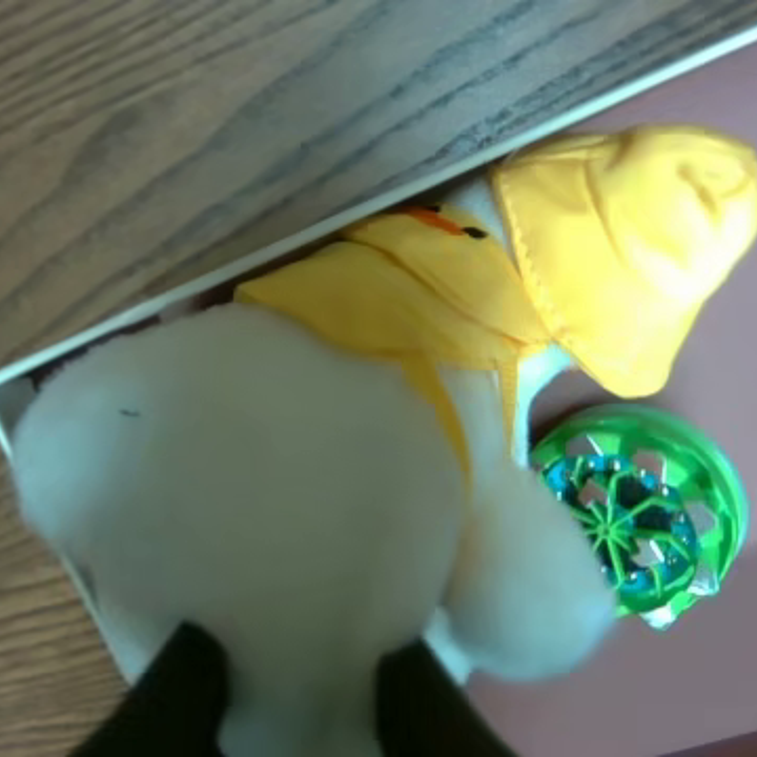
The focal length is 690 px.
what sideways move puts the gripper in line with the green ridged plastic wheel? Roughly is fine. Something like 8 centimetres right.
How far should I advance the hand so its fingertips are level with the green ridged plastic wheel? Roughly is fine. Around 7 centimetres to go.
